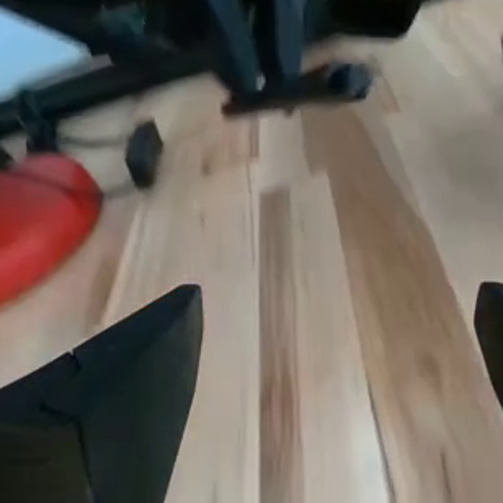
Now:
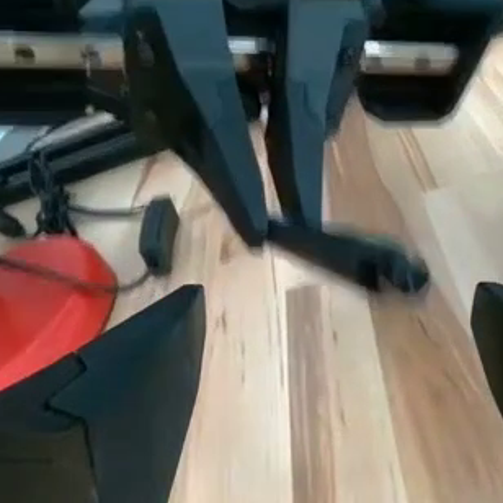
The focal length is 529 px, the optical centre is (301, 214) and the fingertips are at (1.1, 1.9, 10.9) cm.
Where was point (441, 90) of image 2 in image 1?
[399, 11]
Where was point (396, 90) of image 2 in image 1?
[360, 11]
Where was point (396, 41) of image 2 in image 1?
out of view
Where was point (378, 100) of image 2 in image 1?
[345, 17]
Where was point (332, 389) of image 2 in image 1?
[296, 266]
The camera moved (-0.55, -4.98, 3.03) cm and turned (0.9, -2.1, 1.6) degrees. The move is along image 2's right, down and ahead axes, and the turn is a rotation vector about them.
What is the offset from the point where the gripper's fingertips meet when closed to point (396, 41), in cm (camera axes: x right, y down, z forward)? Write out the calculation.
In image 1: out of view, so can't triangulate
Estimated depth: about 20.2 cm
Right of the camera = (x - centre x) * depth / focal length = (396 - 301) * 20.2 / 529 = 3.6 cm
Down from the camera = (y - centre y) * depth / focal length = (41 - 214) * 20.2 / 529 = -6.6 cm
From the fingertips = (right, down, depth) - fingertips = (3.6, -6.6, 20.2) - (1.1, 1.9, 10.9) = (2.5, -8.5, 9.3) cm
Between the fingers? no
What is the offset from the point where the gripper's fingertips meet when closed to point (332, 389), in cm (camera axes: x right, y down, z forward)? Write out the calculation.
In image 1: (296, 266)
Lens distortion: small
Corrected for the turn = (296, 266) rotated by (-0.9, 2.1, -1.6) degrees = (317, 274)
Shift in y = 274 - 389 = -115 px
Pixels from centre = 274 - 214 = 60 px
Depth = (focal length * move down - pixels from centre * move ahead) / shift = (529 * (-4.98) - 60 * 3.03) / (-115) = (-2634.42 - 181.8) / (-115) = -2816.22 / (-115) = 24.5 cm
Right of the camera = (x - centre x) * depth / focal length = (332 - 301) * 24.5 / 529 = 1.4 cm
Down from the camera = (y - centre y) * depth / focal length = (389 - 214) * 24.5 / 529 = 8.1 cm
From the fingertips = (right, down, depth) - fingertips = (1.4, 8.1, 24.5) - (1.1, 1.9, 10.9) = (0.3, 6.2, 13.6) cm
Between the fingers? no
